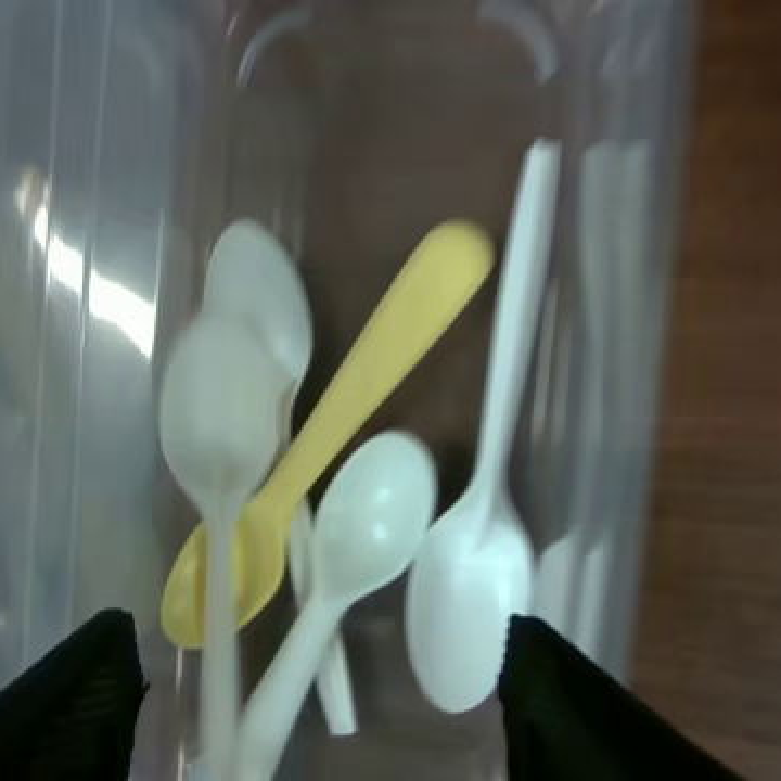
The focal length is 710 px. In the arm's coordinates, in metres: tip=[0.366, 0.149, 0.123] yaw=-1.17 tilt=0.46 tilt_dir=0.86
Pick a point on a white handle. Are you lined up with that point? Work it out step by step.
White handle: at (534, 205)
Going straight down, the gripper lands at: (406, 500)
Gap right in the picture ≈ 0.037 m
Gap up in the picture ≈ 0.089 m
Picture right, in the arm's axes = (cos(yaw), sin(yaw)) = (cos(-1.17), sin(-1.17)) = (0.390, -0.921)
Picture up, in the arm's axes = (-sin(yaw), cos(yaw)) = (0.921, 0.390)
Move = gap right · picture right + gap up · picture up = 0.037 · (0.390, -0.921) + 0.089 · (0.921, 0.390) = (0.096, 0.001) m
New position = tip + move = (0.366, 0.149) + (0.096, 0.001) = (0.462, 0.150) m
Distance to move = √(0.096² + 0.001²) = 0.096 m
Lined up (within 0.02 m)? 0.096 ≥ 0.02, so no
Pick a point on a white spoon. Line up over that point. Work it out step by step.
White spoon: at (380, 495)
Going straight down, the gripper lands at: (406, 500)
Gap right in the picture ≈ -0.008 m
Gap up in the picture ≈ 0.001 m
Picture right, in the arm's axes = (cos(yaw), sin(yaw)) = (cos(-1.17), sin(-1.17)) = (0.390, -0.921)
Picture up, in the arm's axes = (-sin(yaw), cos(yaw)) = (0.921, 0.390)
Move = gap right · picture right + gap up · picture up = -0.008 · (0.390, -0.921) + 0.001 · (0.921, 0.390) = (-0.002, 0.008) m
New position = tip + move = (0.366, 0.149) + (-0.002, 0.008) = (0.364, 0.157) m
Distance to move = √((-0.002)² + 0.008²) = 0.008 m
Already lined up (within 0.02 m)? 0.008 < 0.02, so yes
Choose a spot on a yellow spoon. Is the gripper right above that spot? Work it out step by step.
Yellow spoon: at (447, 267)
Going straight down, the gripper lands at: (406, 500)
Gap right in the picture ≈ 0.012 m
Gap up in the picture ≈ 0.069 m
Picture right, in the arm's axes = (cos(yaw), sin(yaw)) = (cos(-1.17), sin(-1.17)) = (0.390, -0.921)
Picture up, in the arm's axes = (-sin(yaw), cos(yaw)) = (0.921, 0.390)
Move = gap right · picture right + gap up · picture up = 0.012 · (0.390, -0.921) + 0.069 · (0.921, 0.390) = (0.068, 0.016) m
New position = tip + move = (0.366, 0.149) + (0.068, 0.016) = (0.434, 0.165) m
Distance to move = √(0.068² + 0.016²) = 0.070 m
Lined up (within 0.02 m)? 0.070 ≥ 0.02, so no
